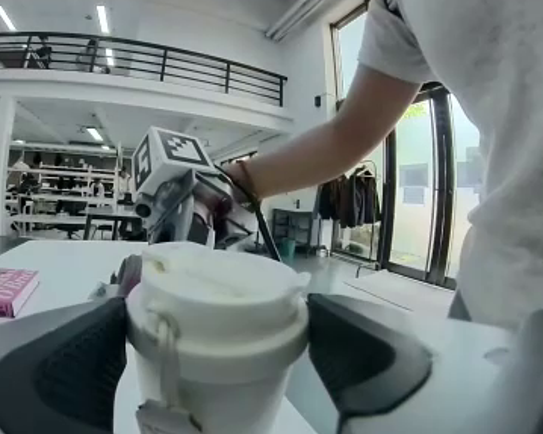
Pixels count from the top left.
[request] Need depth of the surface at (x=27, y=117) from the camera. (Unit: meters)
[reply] 2.841 m.
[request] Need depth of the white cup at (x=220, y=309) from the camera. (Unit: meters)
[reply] 0.082 m.
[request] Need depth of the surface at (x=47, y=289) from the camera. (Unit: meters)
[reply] 0.332 m.
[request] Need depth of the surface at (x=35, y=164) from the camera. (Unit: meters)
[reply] 2.546 m.
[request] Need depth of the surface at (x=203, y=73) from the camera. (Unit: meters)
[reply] 3.745 m.
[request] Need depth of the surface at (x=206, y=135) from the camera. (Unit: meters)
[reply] 5.673 m.
